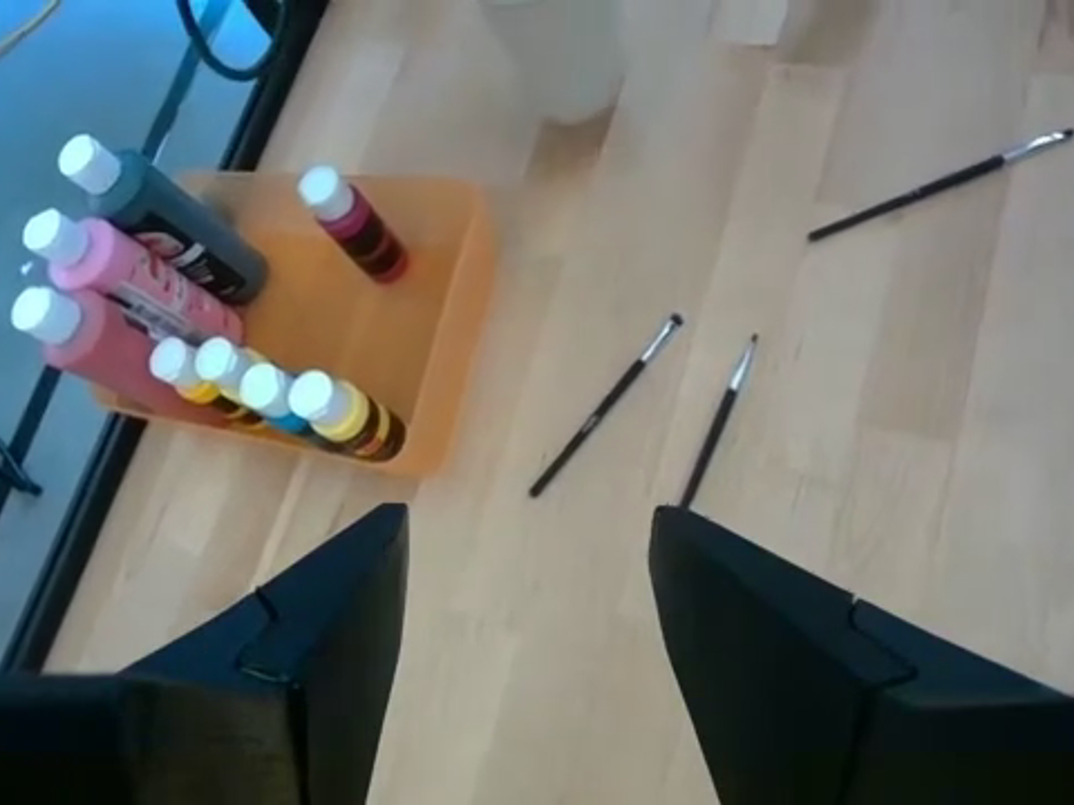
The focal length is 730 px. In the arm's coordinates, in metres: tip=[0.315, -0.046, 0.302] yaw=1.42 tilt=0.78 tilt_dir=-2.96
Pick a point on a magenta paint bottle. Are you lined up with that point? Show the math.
Magenta paint bottle: pixel (99, 260)
Where the gripper would land if lowered straight down: (662, 650)
Gap right in the picture ≈ -0.293 m
Gap up in the picture ≈ 0.219 m
Picture right, in the arm's axes = (cos(yaw), sin(yaw)) = (cos(1.42), sin(1.42)) = (0.150, 0.989)
Picture up, in the arm's axes = (-sin(yaw), cos(yaw)) = (-0.989, 0.150)
Move = gap right × picture right + gap up × picture up = -0.293 × (0.150, 0.989) + 0.219 × (-0.989, 0.150) = (-0.261, -0.257) m
Goal = tip + move = (0.315, -0.046) + (-0.261, -0.257) = (0.054, -0.303) m
Distance to move = √((-0.261)² + (-0.257)²) = 0.366 m
Lined up (within 0.02 m)? 0.366 ≥ 0.02, so no
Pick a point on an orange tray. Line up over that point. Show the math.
Orange tray: pixel (388, 336)
Where the gripper would land if lowered straight down: (662, 650)
Gap right in the picture ≈ -0.165 m
Gap up in the picture ≈ 0.213 m
Picture right, in the arm's axes = (cos(yaw), sin(yaw)) = (cos(1.42), sin(1.42)) = (0.150, 0.989)
Picture up, in the arm's axes = (-sin(yaw), cos(yaw)) = (-0.989, 0.150)
Move = gap right × picture right + gap up × picture up = -0.165 × (0.150, 0.989) + 0.213 × (-0.989, 0.150) = (-0.235, -0.131) m
Goal = tip + move = (0.315, -0.046) + (-0.235, -0.131) = (0.080, -0.177) m
Distance to move = √((-0.235)² + (-0.131)²) = 0.269 m
Lined up already (within 0.02 m)? 0.269 ≥ 0.02, so no
